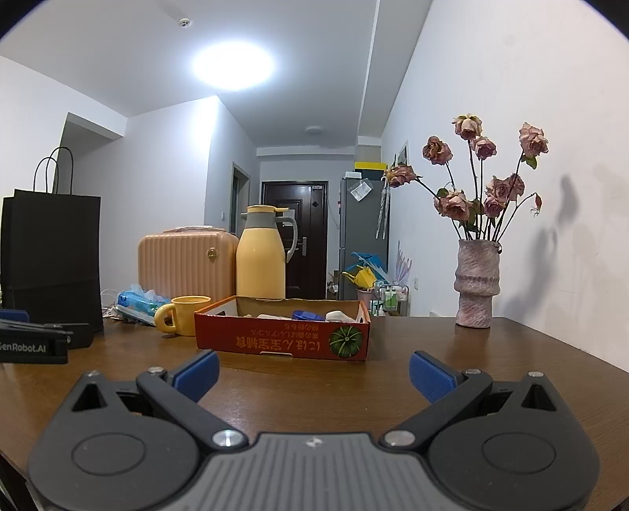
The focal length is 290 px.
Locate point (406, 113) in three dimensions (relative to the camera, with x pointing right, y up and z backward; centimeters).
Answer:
(80.2, 150.6, -217.2)

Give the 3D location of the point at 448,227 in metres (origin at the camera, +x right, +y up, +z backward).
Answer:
(0.728, 0.312, -1.465)

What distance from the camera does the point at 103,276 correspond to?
3020 mm

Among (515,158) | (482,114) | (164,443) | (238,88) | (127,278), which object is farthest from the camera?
(127,278)

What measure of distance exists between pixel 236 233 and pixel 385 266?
2265 mm

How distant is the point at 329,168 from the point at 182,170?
2703mm

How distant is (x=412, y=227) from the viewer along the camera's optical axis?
2233mm

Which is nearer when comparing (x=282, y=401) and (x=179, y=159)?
(x=282, y=401)

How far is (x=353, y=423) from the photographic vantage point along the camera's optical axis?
0.997 feet

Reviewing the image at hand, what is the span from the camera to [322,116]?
134.67 inches

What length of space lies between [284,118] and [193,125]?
129.6 centimetres

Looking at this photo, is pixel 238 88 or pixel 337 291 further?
pixel 337 291

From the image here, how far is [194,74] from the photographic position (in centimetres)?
222.4

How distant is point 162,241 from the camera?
29.26 inches

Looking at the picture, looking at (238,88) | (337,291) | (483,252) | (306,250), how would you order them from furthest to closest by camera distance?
(306,250) → (337,291) → (238,88) → (483,252)

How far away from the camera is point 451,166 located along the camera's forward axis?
1328mm

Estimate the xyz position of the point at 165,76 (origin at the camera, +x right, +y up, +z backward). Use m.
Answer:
(-1.541, 2.137, -2.139)

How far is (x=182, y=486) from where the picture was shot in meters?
0.039

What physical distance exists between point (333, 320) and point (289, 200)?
4678mm

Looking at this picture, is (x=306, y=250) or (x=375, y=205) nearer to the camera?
(x=375, y=205)

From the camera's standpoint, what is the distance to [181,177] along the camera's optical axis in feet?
9.325

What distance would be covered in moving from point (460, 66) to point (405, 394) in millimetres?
1493

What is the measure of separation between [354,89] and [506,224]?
8.887ft
